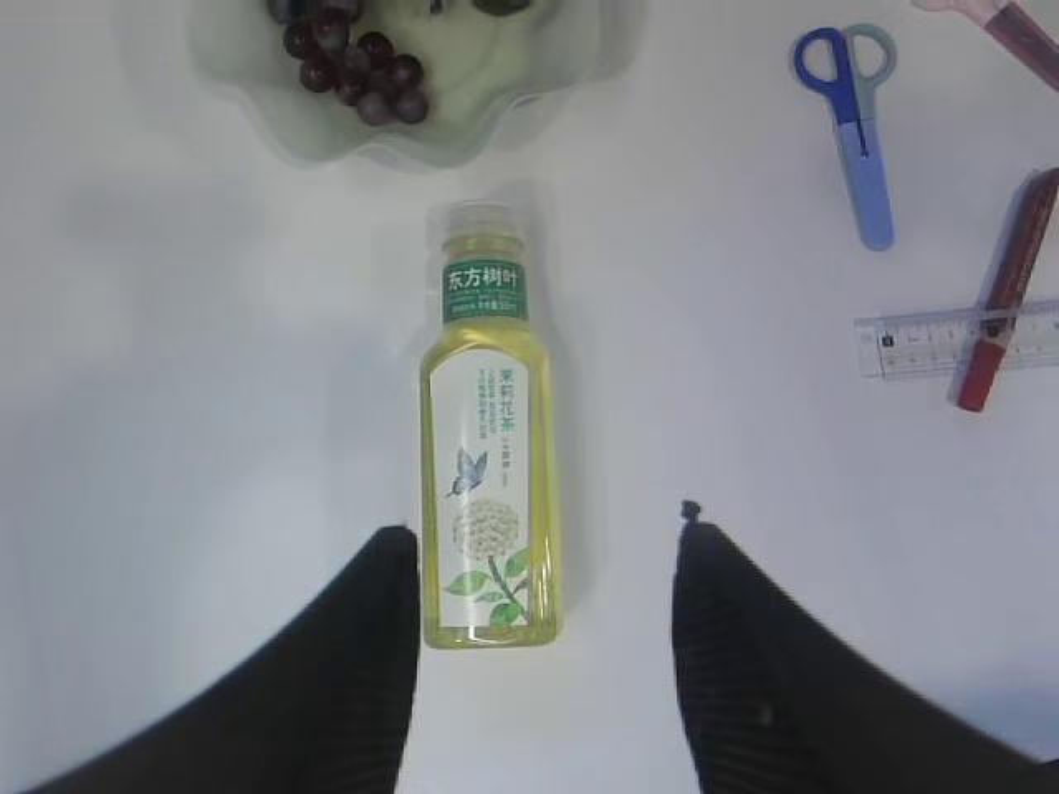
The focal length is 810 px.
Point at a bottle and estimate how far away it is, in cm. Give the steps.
Location: (490, 488)
Edges: (487, 204), (492, 645)
Apparent span = sqrt((492 - 487)**2 + (645 - 204)**2) = 441 px
Real span ~ 20.3 cm
Distance = focal length * real span / apparent span = 810 * 20.3 / 441 = 37.3 cm
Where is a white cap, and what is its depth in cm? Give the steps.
Location: (472, 219)
Edges: (448, 221), (514, 220)
Apparent span = sqrt((514 - 448)**2 + (221 - 220)**2) = 66 px
Real span ~ 3.2 cm
Distance = focal length * real span / apparent span = 810 * 3.2 / 66 = 39.3 cm
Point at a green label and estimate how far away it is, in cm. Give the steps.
Location: (483, 288)
Edges: (444, 291), (525, 288)
Apparent span = sqrt((525 - 444)**2 + (291 - 288)**2) = 81 px
Real span ~ 3.9 cm
Distance = focal length * real span / apparent span = 810 * 3.9 / 81 = 39.0 cm
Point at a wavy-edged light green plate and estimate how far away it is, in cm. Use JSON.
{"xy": [487, 62], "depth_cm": 45.0}
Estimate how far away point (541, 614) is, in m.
0.35
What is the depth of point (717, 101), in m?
0.44
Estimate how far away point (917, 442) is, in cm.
40.5
